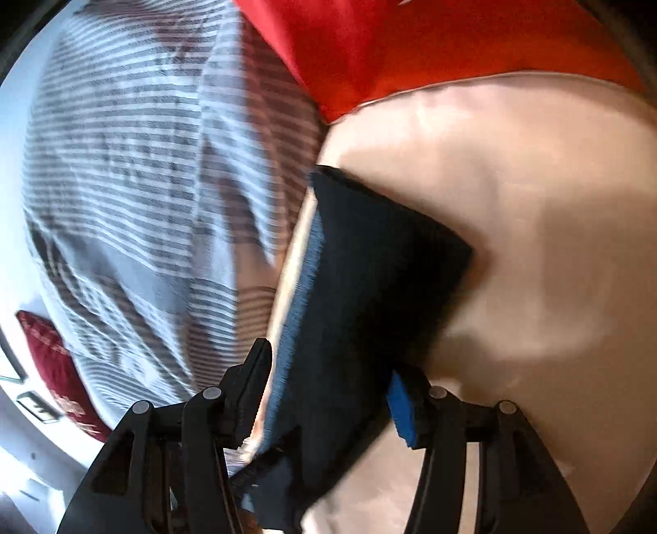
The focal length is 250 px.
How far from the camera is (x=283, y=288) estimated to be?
11.12 inches

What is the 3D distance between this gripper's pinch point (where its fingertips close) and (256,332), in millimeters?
226

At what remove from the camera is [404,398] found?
0.078 meters

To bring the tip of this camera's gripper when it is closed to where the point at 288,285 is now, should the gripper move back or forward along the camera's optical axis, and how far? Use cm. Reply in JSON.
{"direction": "forward", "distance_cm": 13.7}

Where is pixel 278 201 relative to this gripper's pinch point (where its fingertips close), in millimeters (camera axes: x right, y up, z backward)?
(-44, 111, -100)

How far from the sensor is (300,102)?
0.189 m

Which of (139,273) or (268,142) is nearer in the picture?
(268,142)

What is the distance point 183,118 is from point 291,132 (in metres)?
0.104

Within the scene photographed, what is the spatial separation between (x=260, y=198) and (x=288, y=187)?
28mm

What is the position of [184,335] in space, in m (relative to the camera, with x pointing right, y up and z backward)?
(-0.186, -0.073, -0.300)

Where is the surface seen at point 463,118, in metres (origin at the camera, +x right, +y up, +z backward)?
(0.060, 0.070, -0.082)

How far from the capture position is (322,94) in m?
0.155

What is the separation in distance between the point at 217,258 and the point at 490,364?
0.253m

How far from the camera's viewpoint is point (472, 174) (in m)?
0.082

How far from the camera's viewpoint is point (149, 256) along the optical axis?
242 mm

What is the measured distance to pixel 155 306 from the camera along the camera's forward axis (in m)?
0.275

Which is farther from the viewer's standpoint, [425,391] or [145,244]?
[145,244]

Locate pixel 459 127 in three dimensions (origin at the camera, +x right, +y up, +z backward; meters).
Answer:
(0.059, 0.066, -0.085)

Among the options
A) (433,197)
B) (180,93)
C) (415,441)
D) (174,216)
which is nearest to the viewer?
(415,441)

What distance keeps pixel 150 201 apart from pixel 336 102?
0.205 metres

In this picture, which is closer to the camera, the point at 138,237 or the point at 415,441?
the point at 415,441

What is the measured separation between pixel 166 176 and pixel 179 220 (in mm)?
48

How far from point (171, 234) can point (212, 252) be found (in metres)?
0.051

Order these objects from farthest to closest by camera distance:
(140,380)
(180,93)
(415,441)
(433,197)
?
(140,380) → (180,93) → (433,197) → (415,441)

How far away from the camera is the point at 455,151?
0.089m

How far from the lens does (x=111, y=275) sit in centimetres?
26.7

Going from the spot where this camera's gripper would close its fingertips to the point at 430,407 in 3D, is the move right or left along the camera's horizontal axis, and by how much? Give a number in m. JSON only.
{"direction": "right", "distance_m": 0.033}
